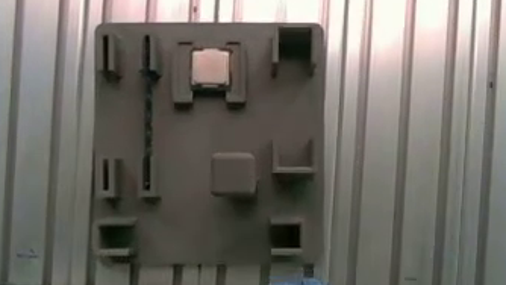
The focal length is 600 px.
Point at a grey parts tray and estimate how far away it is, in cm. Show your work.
Pixel: (208, 108)
Edges: (209, 25), (209, 263)
Apparent span = 263 - 25 = 238 px
Real span ≈ 21.6 cm
Distance = focal length × real span / apparent span = 600 × 21.6 / 238 = 54.5 cm
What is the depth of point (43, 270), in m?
0.55
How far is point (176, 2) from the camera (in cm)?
55.5
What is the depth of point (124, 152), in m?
0.55
